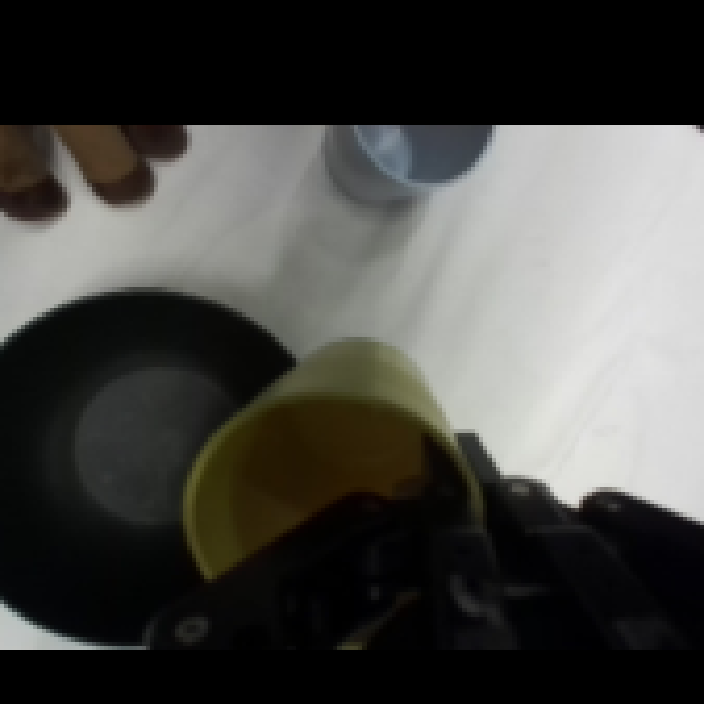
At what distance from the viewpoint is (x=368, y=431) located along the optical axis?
19.7 centimetres

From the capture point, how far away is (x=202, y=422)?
11.94 inches

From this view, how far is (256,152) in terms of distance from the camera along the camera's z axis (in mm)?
313

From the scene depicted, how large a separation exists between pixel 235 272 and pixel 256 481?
0.178 m

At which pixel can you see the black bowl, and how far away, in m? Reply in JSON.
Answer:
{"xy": [2, 468], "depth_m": 0.249}

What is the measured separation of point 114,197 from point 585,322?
32.5 centimetres

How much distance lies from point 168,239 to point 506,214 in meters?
0.224

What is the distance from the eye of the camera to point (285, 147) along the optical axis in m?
0.317

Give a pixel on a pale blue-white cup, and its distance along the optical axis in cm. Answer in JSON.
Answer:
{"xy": [406, 156], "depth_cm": 33.2}

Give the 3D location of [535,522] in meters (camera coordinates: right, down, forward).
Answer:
(0.038, 0.036, 0.102)

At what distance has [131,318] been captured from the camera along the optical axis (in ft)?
0.840

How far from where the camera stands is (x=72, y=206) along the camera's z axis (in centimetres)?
28.7

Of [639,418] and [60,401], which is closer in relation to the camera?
[60,401]

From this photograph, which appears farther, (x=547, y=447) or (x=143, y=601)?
(x=547, y=447)

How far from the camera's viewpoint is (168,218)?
0.986 feet

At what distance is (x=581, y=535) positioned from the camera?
0.090 m

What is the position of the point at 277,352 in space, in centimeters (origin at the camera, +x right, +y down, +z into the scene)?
(-3.8, 0.0, 26.1)

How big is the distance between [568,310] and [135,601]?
1.122ft

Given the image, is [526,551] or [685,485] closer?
[526,551]

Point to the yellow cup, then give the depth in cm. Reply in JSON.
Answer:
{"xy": [327, 460], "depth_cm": 19.7}
